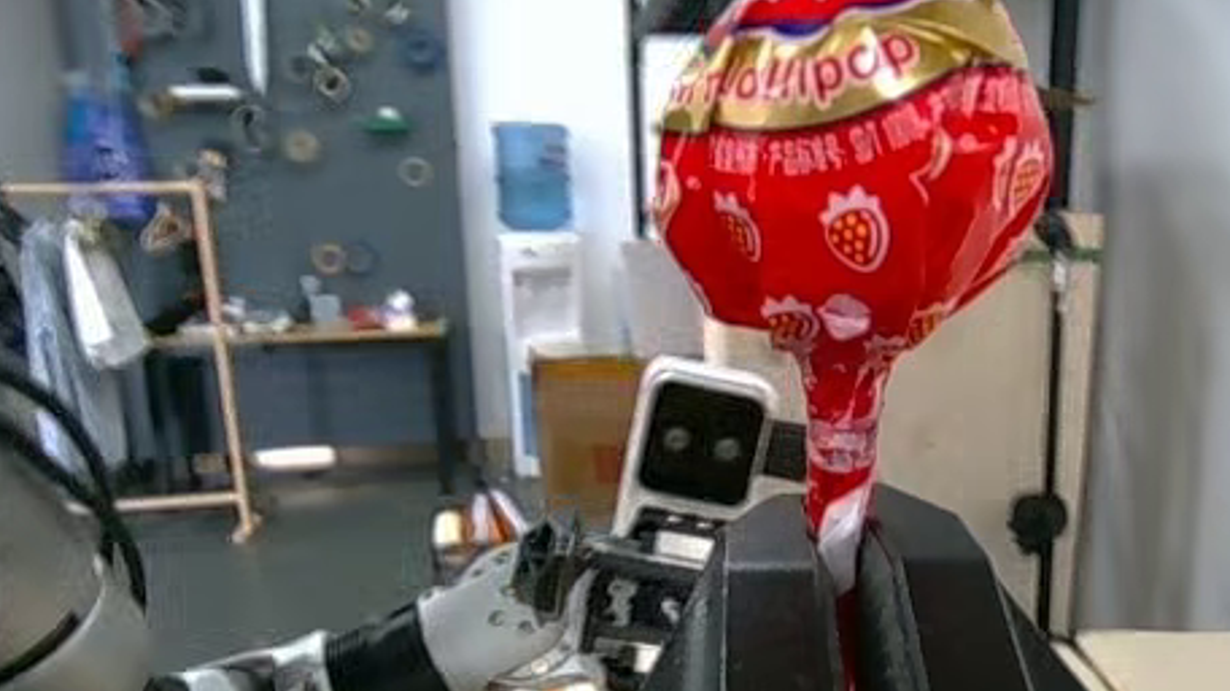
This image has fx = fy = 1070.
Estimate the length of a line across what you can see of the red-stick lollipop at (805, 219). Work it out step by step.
Real size ≈ 3.0 cm
Endpoints: (658, 138), (963, 306)
Apparent size = √((963 − 658)² + (306 − 138)²) = 348 px
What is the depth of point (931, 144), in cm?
8.2
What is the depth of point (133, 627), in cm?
33.2
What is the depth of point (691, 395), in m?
0.33
